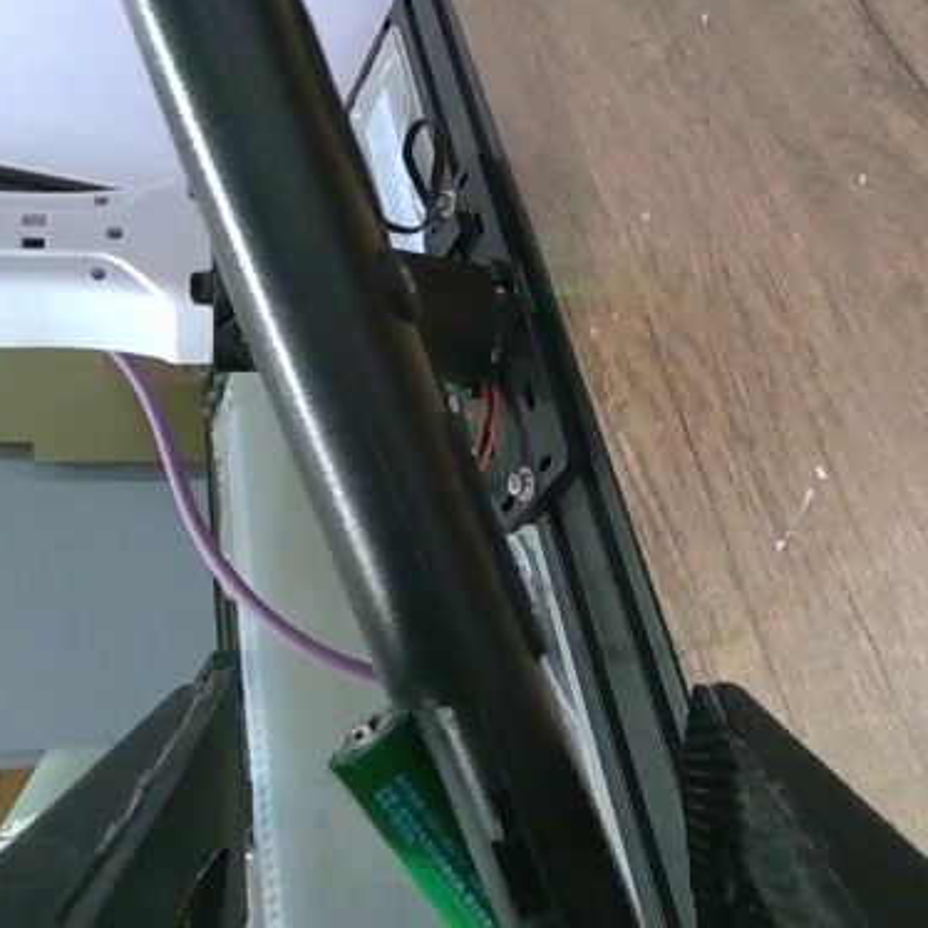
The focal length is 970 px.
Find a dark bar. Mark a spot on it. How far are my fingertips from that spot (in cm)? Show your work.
Where the fingertips would meet: at (502, 741), depth ≈ 9.5 cm
Dark bar: at (323, 294), depth ≈ 7.4 cm
Forward = object depth - fingertip depth = 7.4 - 9.5 = -2.1 cm
Right of the fingertips ≈ -1.4 cm
Down from the fingertips ≈ -4.2 cm
Straight-line distance = sqrt(forward^2 + right^2 + down^2) = sqrt((-2.1)^2 + (-1.4)^2 + (-4.2)^2) = 4.9 cm
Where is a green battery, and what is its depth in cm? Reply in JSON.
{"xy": [383, 765], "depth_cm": 9.1}
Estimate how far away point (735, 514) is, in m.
0.335
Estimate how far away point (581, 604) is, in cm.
40.2
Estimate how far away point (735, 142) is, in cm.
35.4
